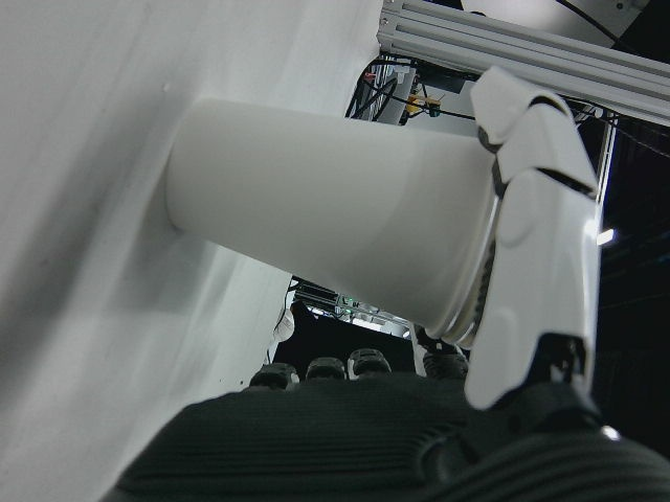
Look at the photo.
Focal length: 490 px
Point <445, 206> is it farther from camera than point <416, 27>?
No
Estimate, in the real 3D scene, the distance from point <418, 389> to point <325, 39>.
12.1 in
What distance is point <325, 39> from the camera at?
13.6 in
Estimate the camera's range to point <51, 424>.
5.6 in
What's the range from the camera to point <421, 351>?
6.7 in
